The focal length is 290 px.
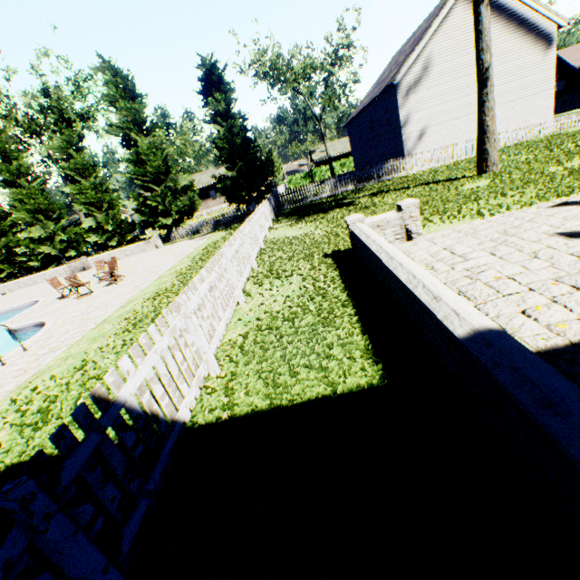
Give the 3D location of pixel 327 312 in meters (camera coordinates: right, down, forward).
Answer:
(0.69, 0.41, 5.33)

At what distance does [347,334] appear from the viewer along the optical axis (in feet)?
14.6

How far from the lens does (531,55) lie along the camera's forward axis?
19.0 metres

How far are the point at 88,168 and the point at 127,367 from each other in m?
27.7

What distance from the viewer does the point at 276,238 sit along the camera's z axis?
13.2 meters

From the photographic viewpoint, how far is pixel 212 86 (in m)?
22.5

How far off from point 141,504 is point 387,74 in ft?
104

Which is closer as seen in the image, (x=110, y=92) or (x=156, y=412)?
(x=156, y=412)

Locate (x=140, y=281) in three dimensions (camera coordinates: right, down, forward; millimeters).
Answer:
(-6691, -384, 12938)

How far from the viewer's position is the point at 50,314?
11.9 meters

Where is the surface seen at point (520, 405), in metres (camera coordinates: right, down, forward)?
(1.45, 0.73, 1.83)

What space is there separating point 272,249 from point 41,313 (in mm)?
10718

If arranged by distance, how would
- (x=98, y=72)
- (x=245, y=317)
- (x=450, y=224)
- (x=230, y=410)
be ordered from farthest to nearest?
(x=98, y=72) → (x=450, y=224) → (x=245, y=317) → (x=230, y=410)

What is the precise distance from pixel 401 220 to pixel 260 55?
117ft

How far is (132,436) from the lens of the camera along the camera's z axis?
262 cm

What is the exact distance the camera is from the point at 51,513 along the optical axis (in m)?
1.74

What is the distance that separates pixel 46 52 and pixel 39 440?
3878cm

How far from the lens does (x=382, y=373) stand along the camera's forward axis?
137 inches

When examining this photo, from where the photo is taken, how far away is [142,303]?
9555 millimetres

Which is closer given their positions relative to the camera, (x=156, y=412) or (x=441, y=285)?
(x=156, y=412)

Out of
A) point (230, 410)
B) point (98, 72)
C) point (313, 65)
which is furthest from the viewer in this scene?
point (313, 65)

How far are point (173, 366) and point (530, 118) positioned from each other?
91.8 ft
